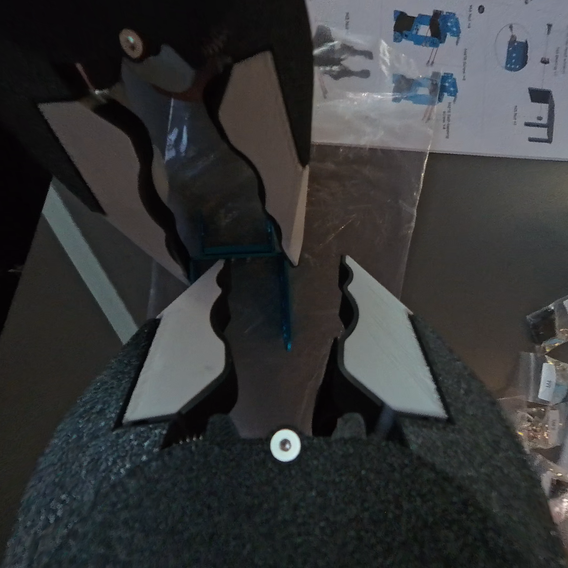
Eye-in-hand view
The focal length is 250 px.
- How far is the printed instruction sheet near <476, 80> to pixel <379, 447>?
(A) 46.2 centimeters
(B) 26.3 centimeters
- (B)
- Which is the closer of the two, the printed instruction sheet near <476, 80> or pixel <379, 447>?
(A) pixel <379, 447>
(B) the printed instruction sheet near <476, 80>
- (A)
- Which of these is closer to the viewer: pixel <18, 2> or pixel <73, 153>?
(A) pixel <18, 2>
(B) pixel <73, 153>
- (A)
